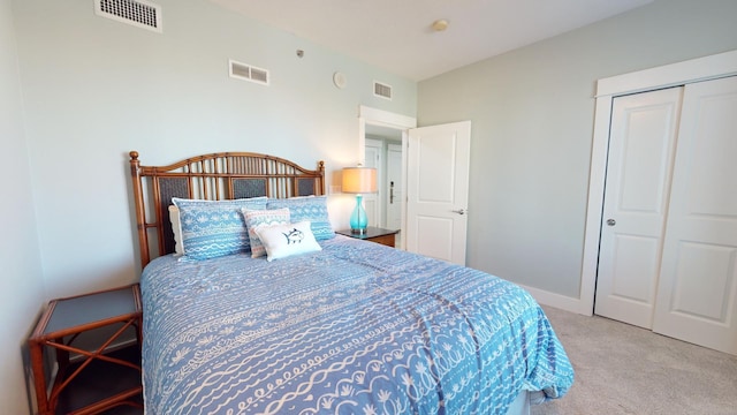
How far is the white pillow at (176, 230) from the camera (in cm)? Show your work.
Opposite edges: (172, 205), (181, 255)
Actual size ≈ 34.9 cm
Size in pixels = √((181 - 172)² + (255 - 205)²) = 51 px
Focal length ≈ 280 px
Depth = focal length × actual size / size in pixels = 280 × 34.9 / 51 = 191.6 cm
